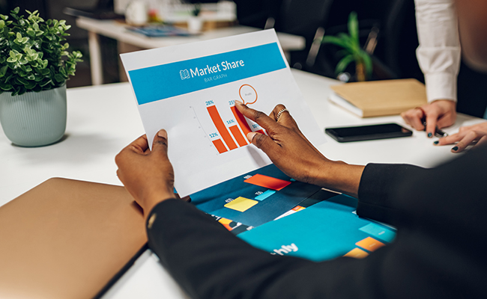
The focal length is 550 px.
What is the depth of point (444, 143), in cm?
86.6
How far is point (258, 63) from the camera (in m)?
0.756
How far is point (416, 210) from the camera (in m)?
0.419
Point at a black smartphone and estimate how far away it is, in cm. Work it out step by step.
Position in the image: (368, 132)
Endpoints: (325, 132), (410, 131)
Size in the image = √((410 − 325)² + (132 − 131)²) = 85 px
True size ≈ 13.9 cm
Distance = focal length × true size / size in the image = 550 × 13.9 / 85 = 89.9 cm
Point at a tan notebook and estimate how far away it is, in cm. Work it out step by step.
Position in the image: (380, 96)
Endpoints: (330, 99), (425, 95)
Size in the image = √((425 − 330)² + (99 − 95)²) = 95 px
True size ≈ 18.3 cm
Distance = focal length × true size / size in the image = 550 × 18.3 / 95 = 105.9 cm
